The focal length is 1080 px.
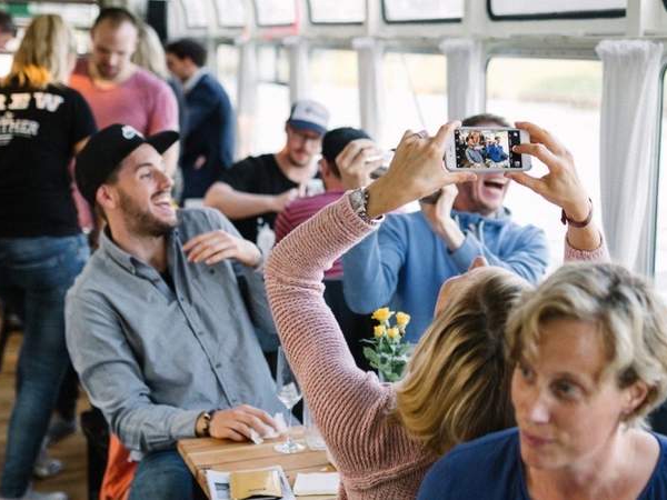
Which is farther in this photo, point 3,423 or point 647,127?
point 3,423

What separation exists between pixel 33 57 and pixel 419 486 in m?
2.98

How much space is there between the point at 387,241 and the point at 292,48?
4210 mm

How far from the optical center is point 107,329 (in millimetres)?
2885

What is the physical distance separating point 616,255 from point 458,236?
0.84 meters

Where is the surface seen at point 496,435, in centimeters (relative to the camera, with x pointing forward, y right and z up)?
(160, 24, -28)

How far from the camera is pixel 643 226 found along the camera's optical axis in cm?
395

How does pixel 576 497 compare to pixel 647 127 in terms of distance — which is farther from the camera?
pixel 647 127

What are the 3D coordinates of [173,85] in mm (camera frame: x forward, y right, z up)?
(6247, -923, 955)

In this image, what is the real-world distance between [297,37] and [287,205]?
3.35 m

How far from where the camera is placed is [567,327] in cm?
142

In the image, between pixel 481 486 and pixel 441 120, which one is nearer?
pixel 481 486

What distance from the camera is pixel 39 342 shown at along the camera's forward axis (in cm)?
410

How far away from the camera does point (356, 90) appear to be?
22.7ft

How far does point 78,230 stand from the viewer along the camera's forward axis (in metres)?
4.32

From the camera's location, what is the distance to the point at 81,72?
5.38 meters

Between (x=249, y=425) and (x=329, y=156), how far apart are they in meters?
1.67

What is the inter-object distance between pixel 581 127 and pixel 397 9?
1.87 meters

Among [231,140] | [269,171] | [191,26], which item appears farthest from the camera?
[191,26]

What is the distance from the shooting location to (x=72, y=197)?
4.37 meters

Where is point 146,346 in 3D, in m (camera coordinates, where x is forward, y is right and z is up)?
(2.92, -0.51, -0.26)

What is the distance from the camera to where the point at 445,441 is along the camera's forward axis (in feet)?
5.54

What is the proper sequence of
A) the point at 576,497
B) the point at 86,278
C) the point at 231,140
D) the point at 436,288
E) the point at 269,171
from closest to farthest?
the point at 576,497 < the point at 86,278 < the point at 436,288 < the point at 269,171 < the point at 231,140
